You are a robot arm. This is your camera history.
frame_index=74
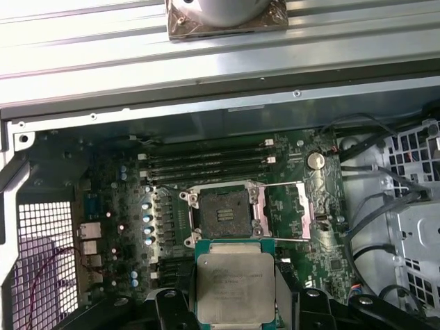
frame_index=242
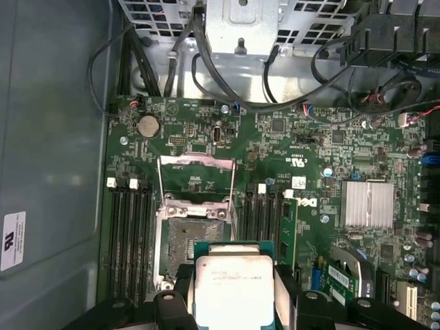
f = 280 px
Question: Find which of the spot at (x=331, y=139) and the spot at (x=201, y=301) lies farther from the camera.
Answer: The farther one is the spot at (x=331, y=139).

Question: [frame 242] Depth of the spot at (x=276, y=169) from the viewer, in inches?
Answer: It's about 10.3 in away.

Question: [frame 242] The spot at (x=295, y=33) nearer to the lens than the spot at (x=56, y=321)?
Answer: No

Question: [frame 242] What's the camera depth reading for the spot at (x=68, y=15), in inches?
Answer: About 7.5 in.

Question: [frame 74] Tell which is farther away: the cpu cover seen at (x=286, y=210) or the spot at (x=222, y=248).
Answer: I think the cpu cover seen at (x=286, y=210).

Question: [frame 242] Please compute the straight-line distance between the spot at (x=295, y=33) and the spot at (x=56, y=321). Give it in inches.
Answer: I'd say 12.2 in.

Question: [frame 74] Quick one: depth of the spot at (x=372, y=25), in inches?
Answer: That's 13.9 in.

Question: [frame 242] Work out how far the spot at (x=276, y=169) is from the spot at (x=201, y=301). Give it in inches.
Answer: It's about 5.8 in.

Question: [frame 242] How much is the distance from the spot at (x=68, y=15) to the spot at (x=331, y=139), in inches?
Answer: Around 9.4 in, point to point.

